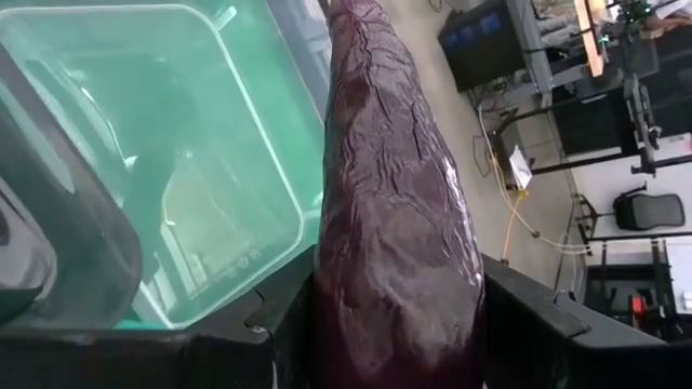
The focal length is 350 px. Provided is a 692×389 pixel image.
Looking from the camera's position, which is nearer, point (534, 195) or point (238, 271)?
point (238, 271)

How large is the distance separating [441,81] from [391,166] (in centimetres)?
282.2

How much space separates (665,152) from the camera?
3.35m

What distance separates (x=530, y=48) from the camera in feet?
7.94

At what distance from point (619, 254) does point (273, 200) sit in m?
5.12

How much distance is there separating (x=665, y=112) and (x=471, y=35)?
2.07 meters

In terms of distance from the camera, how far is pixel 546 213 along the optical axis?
12.598 feet

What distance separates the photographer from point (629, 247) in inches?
161.93

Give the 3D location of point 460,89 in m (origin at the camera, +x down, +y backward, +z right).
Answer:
(-0.886, -2.839, 0.902)

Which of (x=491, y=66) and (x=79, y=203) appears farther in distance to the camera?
(x=491, y=66)

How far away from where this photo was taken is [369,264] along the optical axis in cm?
7.2

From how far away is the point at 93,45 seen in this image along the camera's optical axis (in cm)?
19.0

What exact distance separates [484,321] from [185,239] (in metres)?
0.19

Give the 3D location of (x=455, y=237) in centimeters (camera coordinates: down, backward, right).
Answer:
(0.9, -7.6, 2.3)

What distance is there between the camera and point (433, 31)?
2.73m

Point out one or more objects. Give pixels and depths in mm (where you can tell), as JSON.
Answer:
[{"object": "dark purple eggplant", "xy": [395, 216], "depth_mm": 77}, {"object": "clear green basket", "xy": [234, 103]}]

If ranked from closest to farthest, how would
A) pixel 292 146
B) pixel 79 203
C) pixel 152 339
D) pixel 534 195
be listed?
1. pixel 152 339
2. pixel 79 203
3. pixel 292 146
4. pixel 534 195

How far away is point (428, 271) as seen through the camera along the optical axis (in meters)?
0.07
